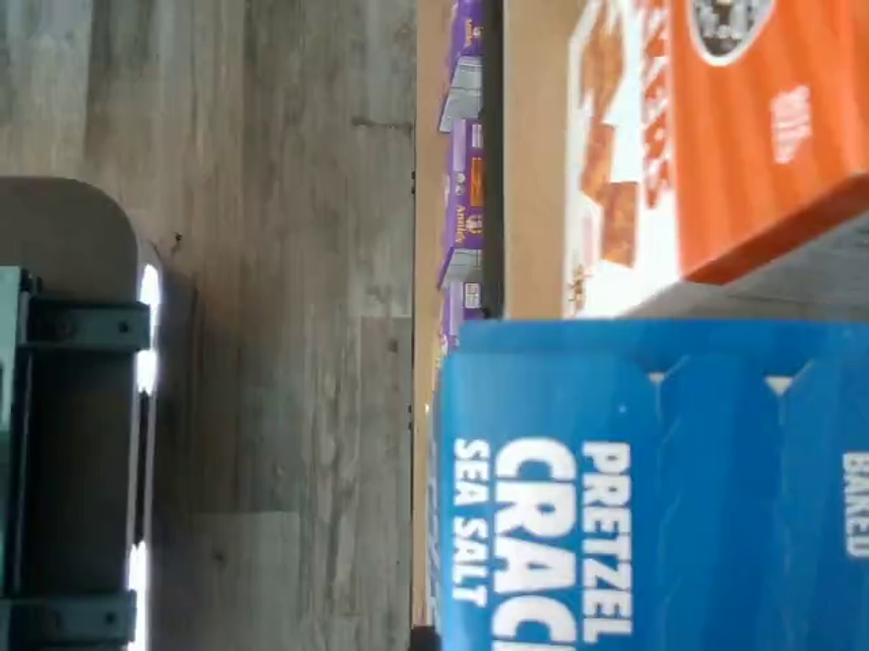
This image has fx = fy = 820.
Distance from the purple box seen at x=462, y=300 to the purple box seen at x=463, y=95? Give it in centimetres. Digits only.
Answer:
27.3
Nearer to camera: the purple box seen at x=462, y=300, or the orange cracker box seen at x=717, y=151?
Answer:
orange cracker box
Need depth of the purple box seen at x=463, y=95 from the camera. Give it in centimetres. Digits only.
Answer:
93.6
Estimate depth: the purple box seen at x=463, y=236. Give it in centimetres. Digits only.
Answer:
81.6
